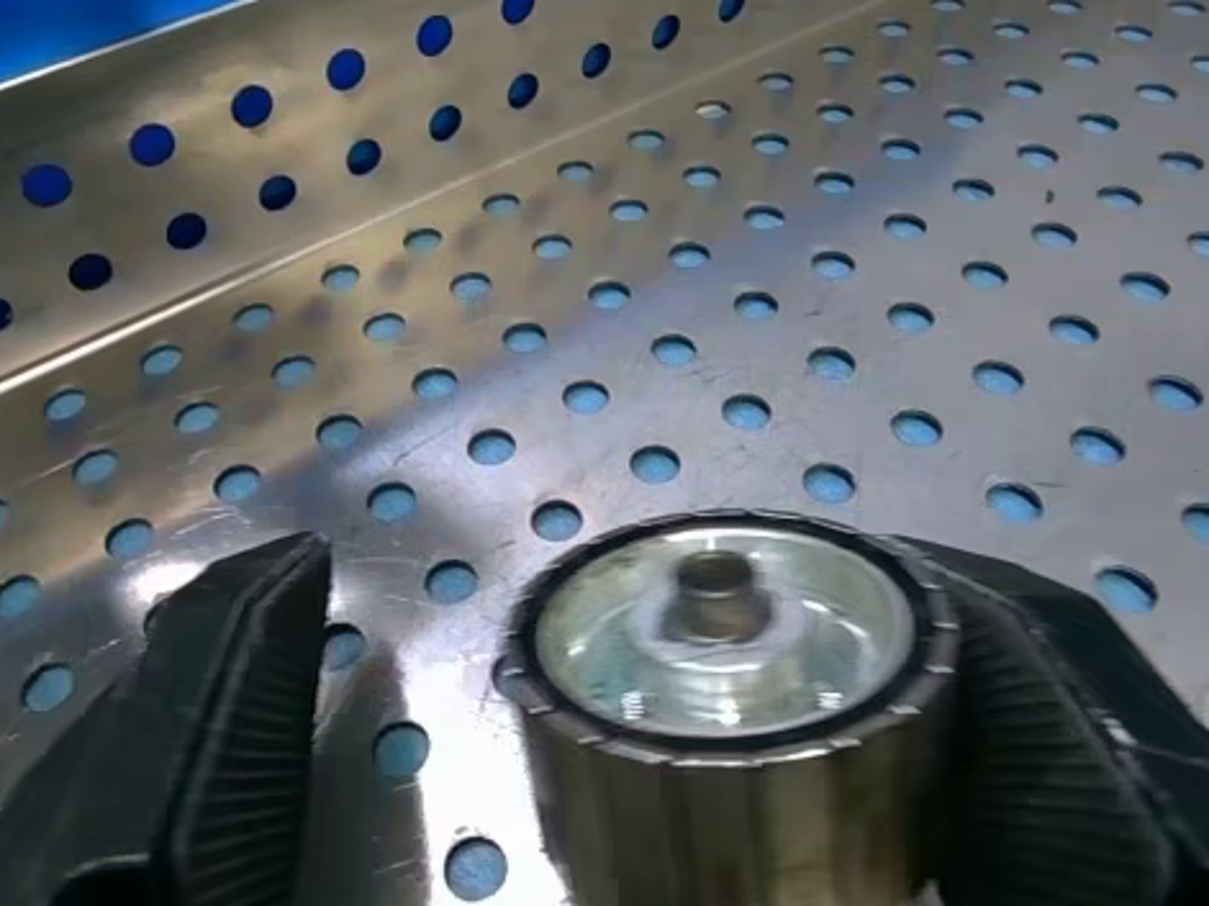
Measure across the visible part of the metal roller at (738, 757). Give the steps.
True span: about 3.2 cm
Edge pixels: (521, 721), (929, 789)
Apparent span = sqrt((929 - 521)^2 + (789 - 721)^2) = 414 px
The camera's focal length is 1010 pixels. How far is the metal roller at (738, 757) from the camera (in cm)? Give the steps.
Distance = focal length * true span / apparent span = 1010 * 3.2 / 414 = 7.8 cm
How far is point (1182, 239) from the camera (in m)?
0.148
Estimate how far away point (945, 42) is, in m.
0.191
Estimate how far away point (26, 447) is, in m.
0.140
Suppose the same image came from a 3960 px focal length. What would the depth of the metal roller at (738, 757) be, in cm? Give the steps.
Distance = focal length * true span / apparent span = 3960 * 3.2 / 414 = 30.6 cm
